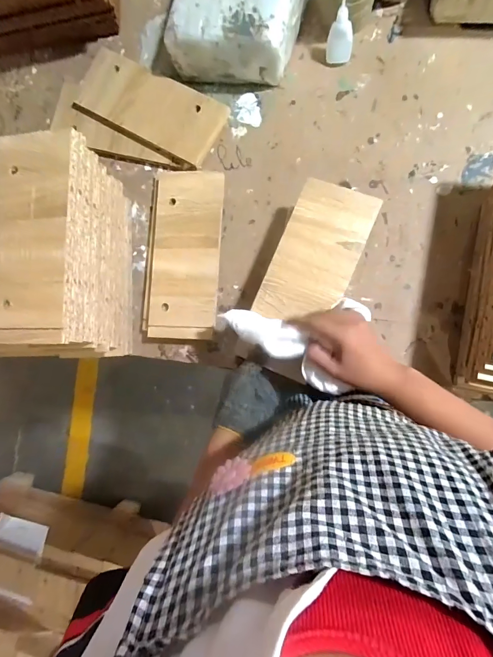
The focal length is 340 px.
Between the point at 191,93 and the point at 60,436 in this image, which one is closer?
the point at 191,93

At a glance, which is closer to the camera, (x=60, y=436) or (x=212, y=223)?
(x=212, y=223)

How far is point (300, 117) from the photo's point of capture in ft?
2.032

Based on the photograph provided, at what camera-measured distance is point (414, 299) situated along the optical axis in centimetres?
56.0

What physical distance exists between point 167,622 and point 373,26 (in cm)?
86.1

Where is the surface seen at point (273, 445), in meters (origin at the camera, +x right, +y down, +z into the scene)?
(0.026, 0.113, 0.330)

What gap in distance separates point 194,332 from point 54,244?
0.245 metres

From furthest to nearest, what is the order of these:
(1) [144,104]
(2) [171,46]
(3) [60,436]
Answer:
1. (3) [60,436]
2. (1) [144,104]
3. (2) [171,46]

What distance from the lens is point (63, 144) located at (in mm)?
466

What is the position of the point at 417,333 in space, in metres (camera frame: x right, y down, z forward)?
(0.277, 0.008, 0.555)

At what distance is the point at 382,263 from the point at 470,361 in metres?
0.202

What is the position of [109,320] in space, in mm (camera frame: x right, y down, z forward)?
(-229, -13, 573)

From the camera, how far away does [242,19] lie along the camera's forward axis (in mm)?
545

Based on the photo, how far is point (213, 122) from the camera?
0.631 metres

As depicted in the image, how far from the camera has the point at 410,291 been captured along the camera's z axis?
0.560 meters

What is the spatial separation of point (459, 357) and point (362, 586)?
17.93 inches

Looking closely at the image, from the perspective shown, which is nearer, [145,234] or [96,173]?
[96,173]

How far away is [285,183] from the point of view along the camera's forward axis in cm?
61.3

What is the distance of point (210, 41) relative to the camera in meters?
0.566

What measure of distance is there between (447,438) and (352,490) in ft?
0.449

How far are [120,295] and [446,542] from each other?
56.3 centimetres

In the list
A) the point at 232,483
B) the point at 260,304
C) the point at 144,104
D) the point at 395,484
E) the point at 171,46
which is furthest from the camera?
the point at 144,104

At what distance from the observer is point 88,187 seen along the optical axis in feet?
1.698
